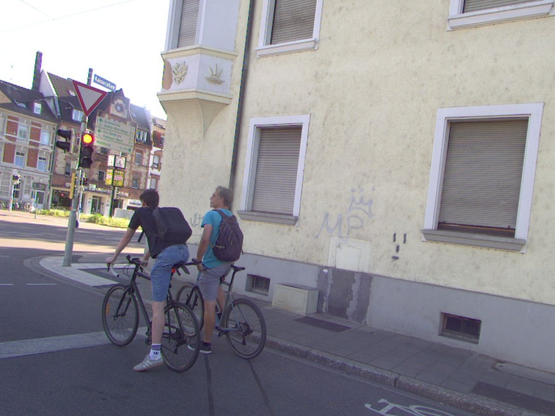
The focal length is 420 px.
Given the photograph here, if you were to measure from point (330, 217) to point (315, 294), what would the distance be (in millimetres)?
1405

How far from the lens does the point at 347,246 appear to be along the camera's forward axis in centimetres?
746

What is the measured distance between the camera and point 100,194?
61461mm

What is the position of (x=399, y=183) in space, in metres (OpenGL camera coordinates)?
(2.06, 0.40, -6.96)

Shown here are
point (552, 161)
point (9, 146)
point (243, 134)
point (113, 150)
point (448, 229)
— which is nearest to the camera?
point (552, 161)

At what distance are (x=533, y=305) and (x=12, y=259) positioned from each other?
1158 cm

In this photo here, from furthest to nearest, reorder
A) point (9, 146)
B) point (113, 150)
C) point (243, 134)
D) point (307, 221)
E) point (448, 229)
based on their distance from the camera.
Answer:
point (9, 146) → point (113, 150) → point (243, 134) → point (307, 221) → point (448, 229)

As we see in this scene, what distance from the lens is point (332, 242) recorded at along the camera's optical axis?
301 inches

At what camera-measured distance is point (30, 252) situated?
42.4 ft

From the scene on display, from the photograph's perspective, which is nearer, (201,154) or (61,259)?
(201,154)

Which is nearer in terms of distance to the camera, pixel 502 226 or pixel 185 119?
pixel 502 226

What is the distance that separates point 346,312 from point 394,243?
1439 mm

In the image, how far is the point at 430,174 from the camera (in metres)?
6.67

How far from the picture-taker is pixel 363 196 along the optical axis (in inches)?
290

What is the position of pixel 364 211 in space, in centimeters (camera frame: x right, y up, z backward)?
(154, -6, -729)

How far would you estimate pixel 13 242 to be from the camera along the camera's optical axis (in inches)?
583

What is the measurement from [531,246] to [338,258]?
3.16 meters

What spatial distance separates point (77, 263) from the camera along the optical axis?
1138 cm

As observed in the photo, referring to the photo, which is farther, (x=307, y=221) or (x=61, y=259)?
(x=61, y=259)

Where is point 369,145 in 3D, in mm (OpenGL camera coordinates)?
(1642, 1052, -7376)

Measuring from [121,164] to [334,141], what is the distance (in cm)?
3069

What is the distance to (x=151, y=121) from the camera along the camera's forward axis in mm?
71414

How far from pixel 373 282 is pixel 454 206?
1.80 metres
